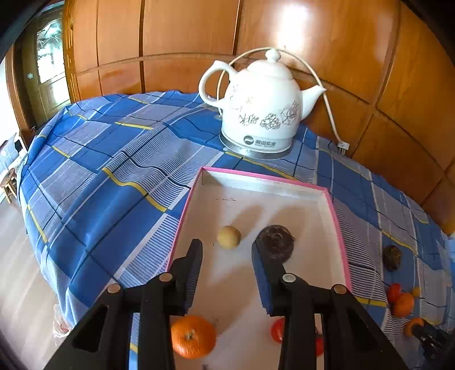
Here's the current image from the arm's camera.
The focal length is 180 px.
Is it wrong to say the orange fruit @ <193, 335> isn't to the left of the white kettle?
yes
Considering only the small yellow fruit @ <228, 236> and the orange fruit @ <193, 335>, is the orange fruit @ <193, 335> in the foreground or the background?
the foreground
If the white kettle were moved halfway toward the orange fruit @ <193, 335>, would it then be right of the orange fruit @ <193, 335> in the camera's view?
yes
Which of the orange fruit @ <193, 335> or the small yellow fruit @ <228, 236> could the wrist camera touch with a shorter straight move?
the orange fruit
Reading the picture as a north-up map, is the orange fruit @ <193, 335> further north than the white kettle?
no
